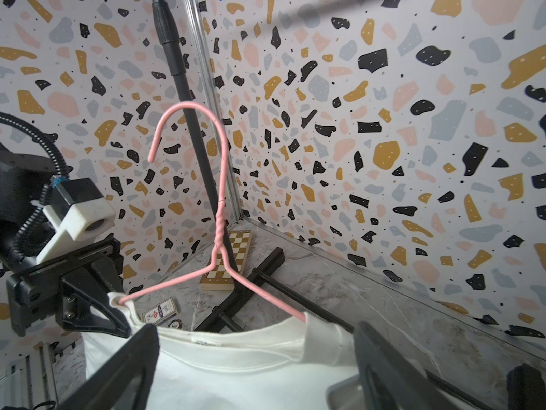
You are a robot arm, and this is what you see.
If I'm looking through this camera, how far away is pixel column 58, row 124? I need it in centimeters. Return JSON.
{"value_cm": 53.1}
For my depth test, please say which of pixel column 115, row 208 and pixel column 203, row 235 is the farther object. Return JSON.
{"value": "pixel column 203, row 235"}
If you measured straight from pixel column 522, row 356 to pixel column 58, row 124 with a ruler, what would you get? I need it in centimeters. Return JSON.
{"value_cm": 111.9}
which of pixel column 81, row 393 and pixel column 522, row 356 does the camera see from farther away
Return JSON.
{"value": "pixel column 522, row 356"}
Find the distance between pixel column 414, row 60 and the camera. I need it in centimeters. Return JSON.
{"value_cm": 44.1}
